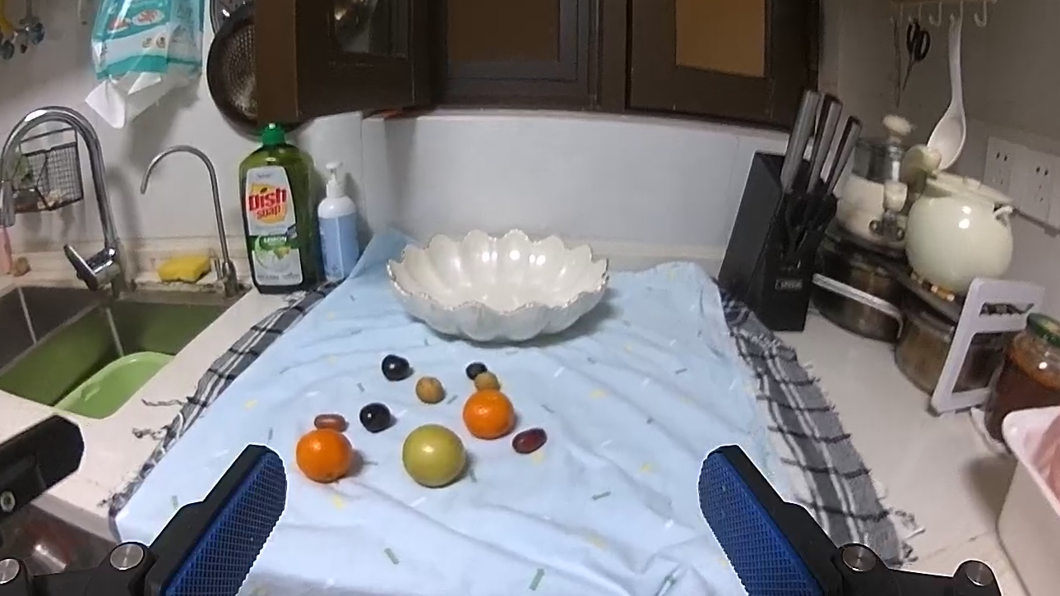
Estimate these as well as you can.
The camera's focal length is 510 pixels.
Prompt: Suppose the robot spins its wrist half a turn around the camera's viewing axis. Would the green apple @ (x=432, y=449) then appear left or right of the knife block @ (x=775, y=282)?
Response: right

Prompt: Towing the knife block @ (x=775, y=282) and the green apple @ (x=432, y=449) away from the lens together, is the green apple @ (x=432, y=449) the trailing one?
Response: yes

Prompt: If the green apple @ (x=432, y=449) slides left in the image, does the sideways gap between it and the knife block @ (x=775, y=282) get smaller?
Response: no

